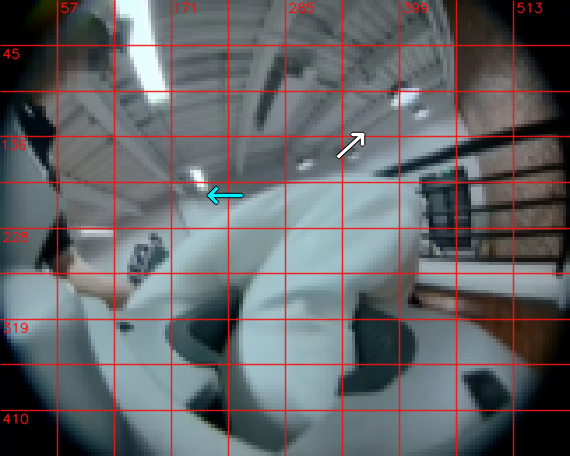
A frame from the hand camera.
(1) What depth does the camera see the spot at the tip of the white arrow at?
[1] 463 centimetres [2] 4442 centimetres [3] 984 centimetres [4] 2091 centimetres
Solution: 1
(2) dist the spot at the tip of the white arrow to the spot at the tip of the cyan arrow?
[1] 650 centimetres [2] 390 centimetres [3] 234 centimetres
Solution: 1
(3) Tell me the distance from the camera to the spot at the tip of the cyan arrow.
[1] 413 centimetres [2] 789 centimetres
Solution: 1
